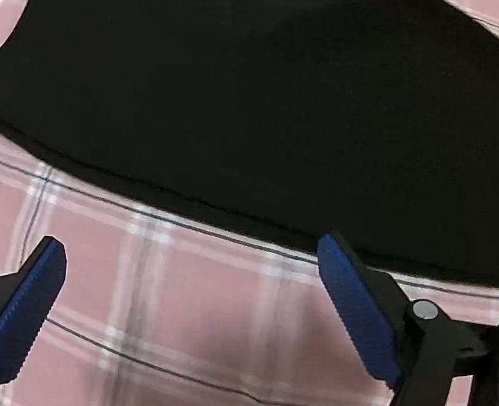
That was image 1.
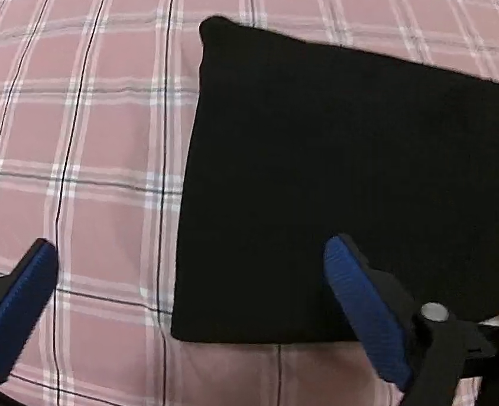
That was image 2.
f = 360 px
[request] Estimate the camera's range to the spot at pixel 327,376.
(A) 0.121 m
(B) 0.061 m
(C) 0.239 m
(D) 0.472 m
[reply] C
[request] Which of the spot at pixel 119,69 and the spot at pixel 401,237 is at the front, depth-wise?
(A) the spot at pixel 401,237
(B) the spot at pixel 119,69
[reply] A
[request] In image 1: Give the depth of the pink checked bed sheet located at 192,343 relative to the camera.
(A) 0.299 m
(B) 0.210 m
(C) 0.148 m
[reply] B
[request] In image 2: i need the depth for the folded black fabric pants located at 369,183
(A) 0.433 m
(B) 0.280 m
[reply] B
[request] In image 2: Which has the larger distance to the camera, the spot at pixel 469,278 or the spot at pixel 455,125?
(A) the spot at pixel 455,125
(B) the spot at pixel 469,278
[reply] A
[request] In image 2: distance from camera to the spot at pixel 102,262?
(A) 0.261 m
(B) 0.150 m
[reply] A
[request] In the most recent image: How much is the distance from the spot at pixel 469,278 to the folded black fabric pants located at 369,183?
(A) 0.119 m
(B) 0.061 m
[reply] A
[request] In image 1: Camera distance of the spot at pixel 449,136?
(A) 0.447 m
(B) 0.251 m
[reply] B
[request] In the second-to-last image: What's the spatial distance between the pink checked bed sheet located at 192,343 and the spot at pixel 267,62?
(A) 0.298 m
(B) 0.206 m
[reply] B
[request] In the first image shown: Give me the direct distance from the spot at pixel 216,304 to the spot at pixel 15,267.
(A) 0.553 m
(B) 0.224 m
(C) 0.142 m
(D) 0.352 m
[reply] C
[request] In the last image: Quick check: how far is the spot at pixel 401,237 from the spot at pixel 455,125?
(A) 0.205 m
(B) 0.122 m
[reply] B
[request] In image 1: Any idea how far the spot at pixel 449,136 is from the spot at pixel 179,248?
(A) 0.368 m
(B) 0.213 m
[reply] B
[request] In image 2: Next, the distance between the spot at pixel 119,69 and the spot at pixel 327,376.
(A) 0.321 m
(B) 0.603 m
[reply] A
